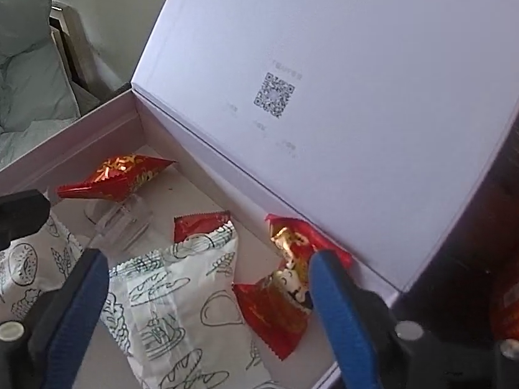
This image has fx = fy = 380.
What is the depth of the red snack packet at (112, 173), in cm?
23.9
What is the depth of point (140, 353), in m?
0.157
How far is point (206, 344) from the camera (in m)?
0.159
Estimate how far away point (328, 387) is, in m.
0.132
